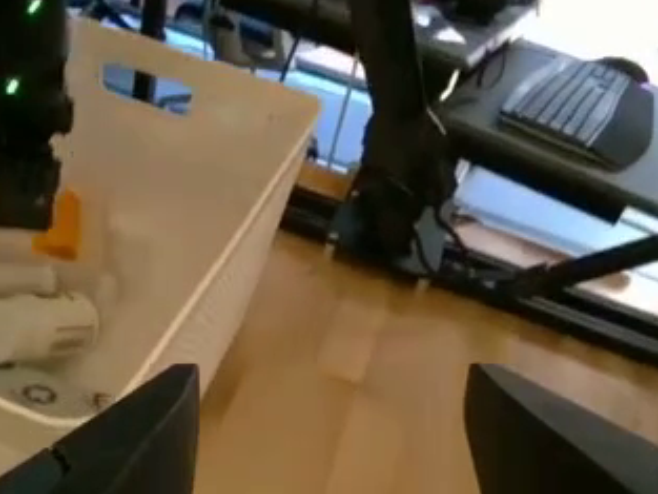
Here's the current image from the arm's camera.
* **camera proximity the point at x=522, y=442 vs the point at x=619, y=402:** point at x=522, y=442
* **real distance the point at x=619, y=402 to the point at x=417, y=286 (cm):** 22.9
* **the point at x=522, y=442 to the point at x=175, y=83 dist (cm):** 51.3
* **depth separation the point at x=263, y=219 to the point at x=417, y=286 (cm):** 33.6
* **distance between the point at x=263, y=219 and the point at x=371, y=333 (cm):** 27.8
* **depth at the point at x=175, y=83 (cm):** 55.2
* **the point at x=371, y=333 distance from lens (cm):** 67.5
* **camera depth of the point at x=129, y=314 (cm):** 57.9
